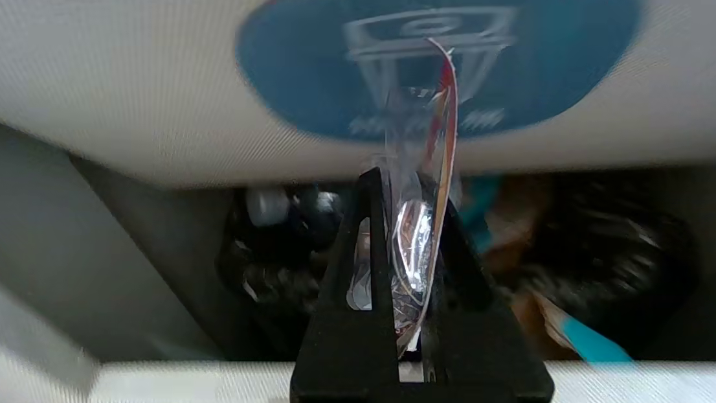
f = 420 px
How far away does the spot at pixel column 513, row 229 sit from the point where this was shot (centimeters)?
Estimated at 32.5 cm.
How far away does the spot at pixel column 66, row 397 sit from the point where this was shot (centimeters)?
Estimated at 16.9 cm.
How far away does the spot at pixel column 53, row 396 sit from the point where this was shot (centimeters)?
Estimated at 16.7 cm.
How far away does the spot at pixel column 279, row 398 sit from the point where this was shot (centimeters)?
Estimated at 17.0 cm.
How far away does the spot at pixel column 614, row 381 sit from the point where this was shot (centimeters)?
Estimated at 15.8 cm.
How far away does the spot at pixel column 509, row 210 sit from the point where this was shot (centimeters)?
Estimated at 33.0 cm.
